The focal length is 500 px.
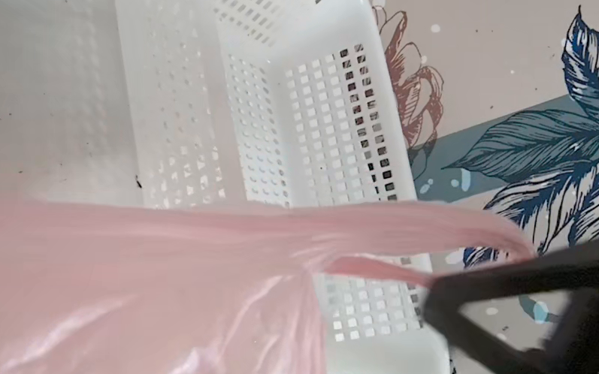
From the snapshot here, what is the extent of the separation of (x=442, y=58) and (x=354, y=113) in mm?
281

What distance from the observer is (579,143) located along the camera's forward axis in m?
0.644

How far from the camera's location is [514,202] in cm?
68.8

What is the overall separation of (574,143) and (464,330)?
1.822 feet

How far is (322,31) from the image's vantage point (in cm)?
48.3

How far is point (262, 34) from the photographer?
480 mm

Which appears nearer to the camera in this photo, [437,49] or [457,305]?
[457,305]

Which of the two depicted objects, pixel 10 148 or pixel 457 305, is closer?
pixel 457 305

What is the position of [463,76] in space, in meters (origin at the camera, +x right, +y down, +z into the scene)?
(0.207, -0.131, 0.684)

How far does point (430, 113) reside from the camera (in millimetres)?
711

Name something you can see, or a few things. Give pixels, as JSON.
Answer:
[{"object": "basket", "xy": [246, 110]}]

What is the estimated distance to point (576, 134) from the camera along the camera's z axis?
2.108 feet

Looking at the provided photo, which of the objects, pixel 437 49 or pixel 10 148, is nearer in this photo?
pixel 10 148

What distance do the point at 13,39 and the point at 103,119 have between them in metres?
0.064

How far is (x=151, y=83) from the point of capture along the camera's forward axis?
310 mm

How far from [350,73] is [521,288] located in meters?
0.326

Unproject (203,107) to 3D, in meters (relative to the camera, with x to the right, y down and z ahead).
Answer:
(-0.051, -0.038, 0.264)

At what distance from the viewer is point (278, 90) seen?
49.0cm
